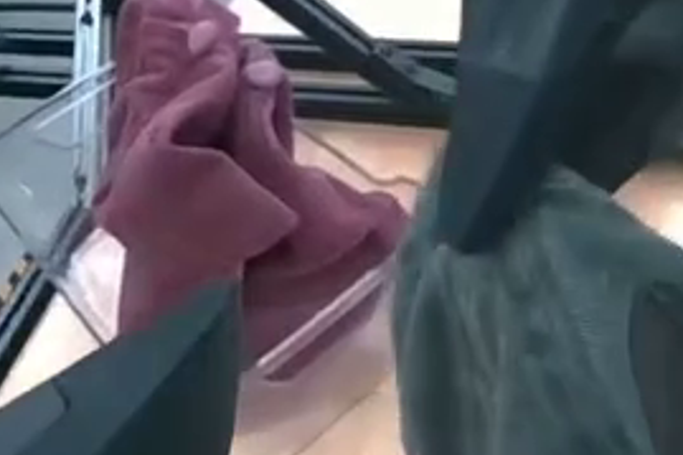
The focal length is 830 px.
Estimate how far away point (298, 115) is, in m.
0.657
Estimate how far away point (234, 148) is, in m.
0.366
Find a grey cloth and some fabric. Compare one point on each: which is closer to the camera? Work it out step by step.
Grey cloth: at (539, 288), depth ≈ 15.5 cm
Fabric: at (217, 209), depth ≈ 36.1 cm
Comparison: 15.5 < 36.1
Closer to the camera: grey cloth
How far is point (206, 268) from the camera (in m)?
0.384
